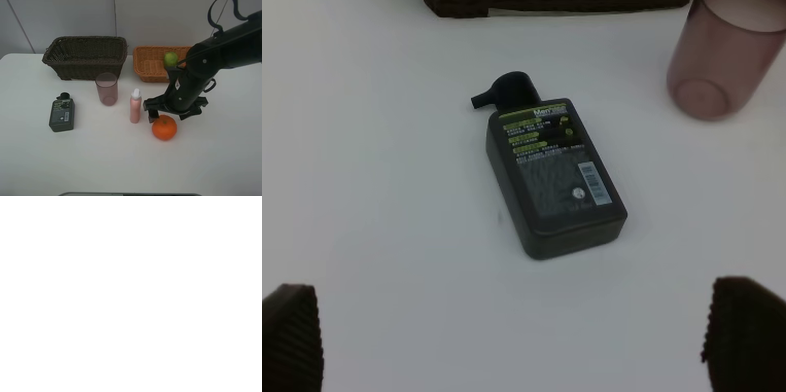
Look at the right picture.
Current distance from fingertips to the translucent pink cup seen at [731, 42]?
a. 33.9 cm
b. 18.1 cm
a
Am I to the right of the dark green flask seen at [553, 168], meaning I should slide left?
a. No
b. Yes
a
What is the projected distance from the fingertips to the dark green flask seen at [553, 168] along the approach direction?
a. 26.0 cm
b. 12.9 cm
a
